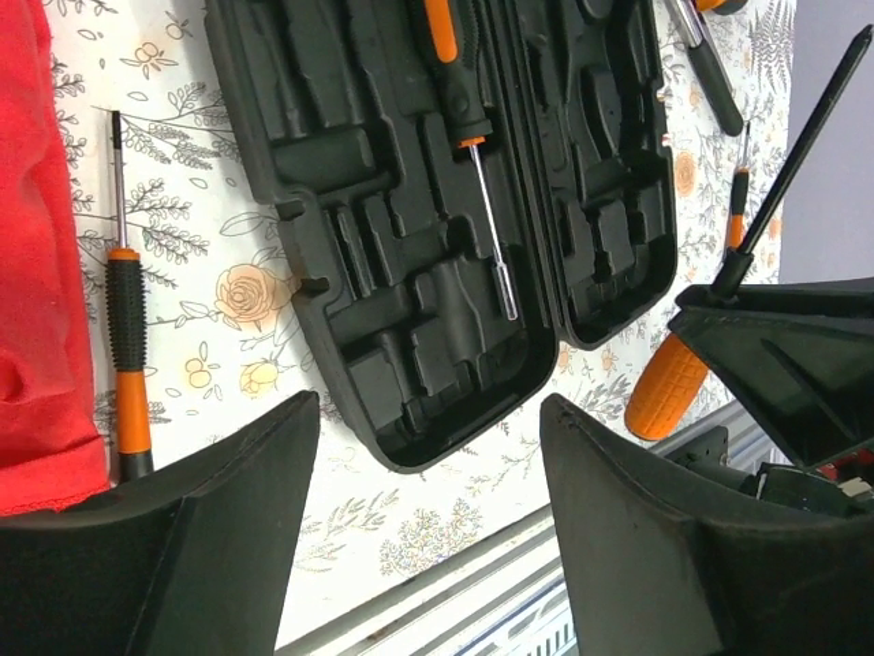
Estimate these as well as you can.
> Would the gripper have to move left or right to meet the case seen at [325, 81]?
left
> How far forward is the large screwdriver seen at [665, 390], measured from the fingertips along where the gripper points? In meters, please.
0.056 m
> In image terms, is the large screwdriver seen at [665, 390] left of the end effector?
no
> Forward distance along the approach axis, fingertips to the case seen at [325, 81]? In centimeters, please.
14.1 cm
